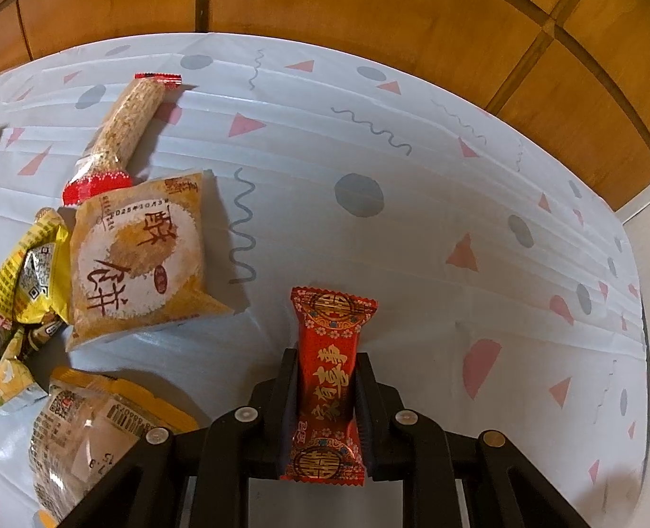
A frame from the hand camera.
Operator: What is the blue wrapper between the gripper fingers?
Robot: The wrapper there is red, not blue; it looks like a candy or snack.
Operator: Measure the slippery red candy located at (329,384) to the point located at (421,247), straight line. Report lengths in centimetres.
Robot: About 10.0 centimetres
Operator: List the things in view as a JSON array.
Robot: ["red wrapped candy", "black gripper", "tan square snack packet", "clear and red snack bar packet", "yellow packet", "clear and orange packet", "patterned tablecloth", "brown tiled floor"]
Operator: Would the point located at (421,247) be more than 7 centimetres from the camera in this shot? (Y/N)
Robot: Y
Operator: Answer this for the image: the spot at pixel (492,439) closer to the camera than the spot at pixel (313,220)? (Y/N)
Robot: Y
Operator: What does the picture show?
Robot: A black gripper is positioned around a red wrapped candy on a white patterned tablecloth, with several other packaged snacks to the left.
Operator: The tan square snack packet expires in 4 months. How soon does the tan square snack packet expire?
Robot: In 4 months
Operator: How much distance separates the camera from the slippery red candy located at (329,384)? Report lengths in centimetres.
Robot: About 9.9 centimetres
